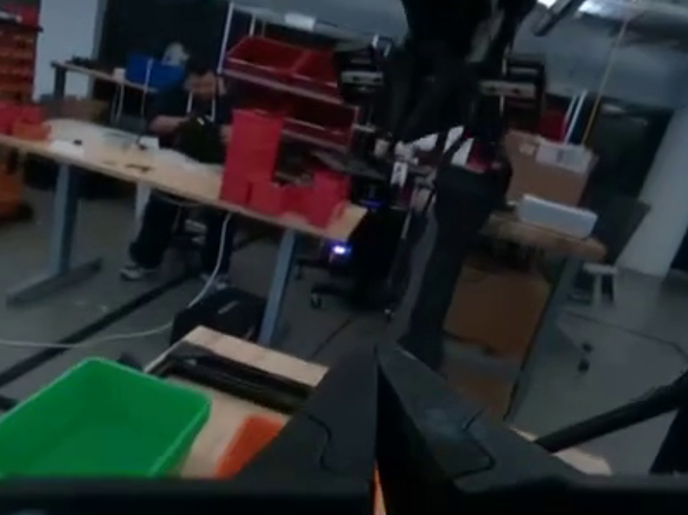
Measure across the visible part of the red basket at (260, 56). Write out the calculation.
Physical size ≈ 55.7 cm
Opposite edges: (233, 50), (295, 66)
Size in pixels = sqrt((295 - 233)^2 + (66 - 50)^2) = 64 px
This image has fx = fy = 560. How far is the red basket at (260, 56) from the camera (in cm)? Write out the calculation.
Distance from the camera = focal length * physical size / size in pixels = 560 * 55.7 / 64 = 487.4 cm
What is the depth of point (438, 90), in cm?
44.7
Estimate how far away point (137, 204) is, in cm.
441.6
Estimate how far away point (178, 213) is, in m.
3.654
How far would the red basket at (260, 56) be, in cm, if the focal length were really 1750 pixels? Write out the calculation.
Distance from the camera = focal length * physical size / size in pixels = 1750 * 55.7 / 64 = 1523.0 cm
